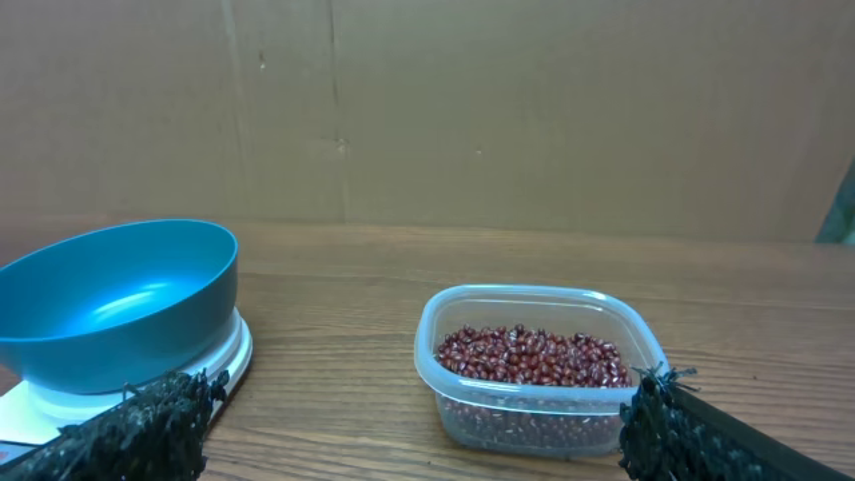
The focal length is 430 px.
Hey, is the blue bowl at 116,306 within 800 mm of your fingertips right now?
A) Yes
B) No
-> A
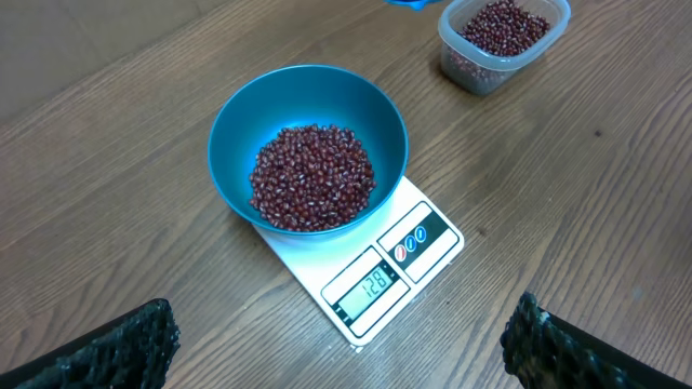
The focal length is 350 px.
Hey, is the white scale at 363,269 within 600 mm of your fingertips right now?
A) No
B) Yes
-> B
